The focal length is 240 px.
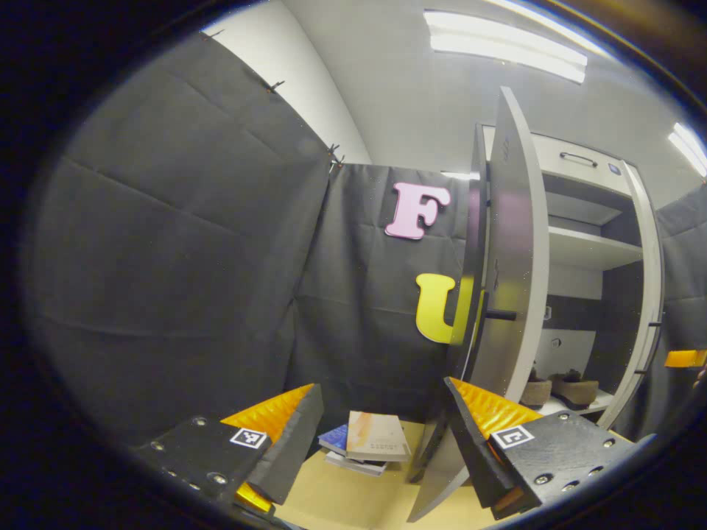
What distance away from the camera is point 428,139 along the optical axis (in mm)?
1958

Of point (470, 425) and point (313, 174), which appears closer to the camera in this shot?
point (470, 425)

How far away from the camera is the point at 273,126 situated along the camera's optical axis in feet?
2.48

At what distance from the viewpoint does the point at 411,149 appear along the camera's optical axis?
2172 millimetres

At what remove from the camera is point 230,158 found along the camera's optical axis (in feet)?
2.03

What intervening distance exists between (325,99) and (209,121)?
4.365 ft

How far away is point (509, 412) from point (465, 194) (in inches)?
46.97

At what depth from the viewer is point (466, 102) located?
131.5 cm

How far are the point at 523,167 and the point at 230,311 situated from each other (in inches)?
33.86

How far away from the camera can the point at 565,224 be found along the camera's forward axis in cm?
50.6

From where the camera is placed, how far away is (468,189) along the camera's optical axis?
1.05 metres

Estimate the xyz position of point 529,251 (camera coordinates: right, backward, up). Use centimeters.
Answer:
(16.4, -17.6, 1.5)

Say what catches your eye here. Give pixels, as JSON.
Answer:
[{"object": "white shoe cabinet", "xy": [589, 158]}, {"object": "wooden floor", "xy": [346, 493]}]

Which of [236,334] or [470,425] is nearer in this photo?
[470,425]

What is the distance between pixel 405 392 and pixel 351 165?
4.622 feet

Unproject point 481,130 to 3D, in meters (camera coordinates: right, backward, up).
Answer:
(0.351, -0.492, 0.441)

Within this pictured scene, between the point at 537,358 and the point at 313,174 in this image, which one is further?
the point at 313,174

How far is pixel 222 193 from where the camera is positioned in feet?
2.07
